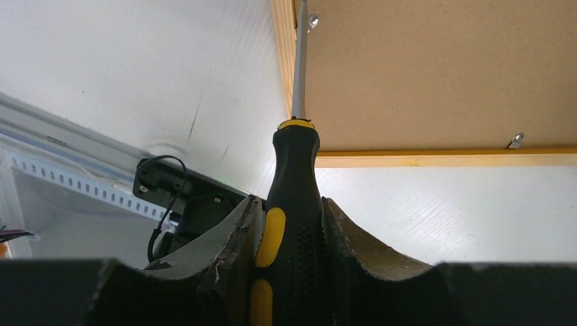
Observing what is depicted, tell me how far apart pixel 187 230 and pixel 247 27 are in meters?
0.23

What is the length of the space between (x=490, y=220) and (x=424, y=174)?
11.4 cm

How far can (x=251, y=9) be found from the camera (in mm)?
242

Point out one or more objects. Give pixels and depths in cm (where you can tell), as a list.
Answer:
- black-and-yellow screwdriver (294, 144): 13.3 cm
- small metal clip (313, 22)

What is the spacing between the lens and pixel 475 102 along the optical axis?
256 mm

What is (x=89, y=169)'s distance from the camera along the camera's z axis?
1.285 ft

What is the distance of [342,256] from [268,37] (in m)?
0.21

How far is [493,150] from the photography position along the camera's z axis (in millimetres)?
281

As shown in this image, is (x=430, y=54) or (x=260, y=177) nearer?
(x=430, y=54)

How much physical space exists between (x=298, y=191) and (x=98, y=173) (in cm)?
36.4

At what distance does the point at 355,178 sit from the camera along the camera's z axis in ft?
1.12

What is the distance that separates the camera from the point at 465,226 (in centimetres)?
37.0

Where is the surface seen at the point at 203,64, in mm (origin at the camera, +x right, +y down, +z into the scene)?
(-74, -86, 278)

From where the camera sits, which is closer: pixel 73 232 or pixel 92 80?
pixel 92 80

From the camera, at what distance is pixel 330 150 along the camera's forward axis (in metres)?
0.31

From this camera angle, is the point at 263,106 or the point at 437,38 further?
the point at 263,106

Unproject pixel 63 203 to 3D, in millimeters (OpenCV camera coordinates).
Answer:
(-319, 57, 449)

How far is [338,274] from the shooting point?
93 mm
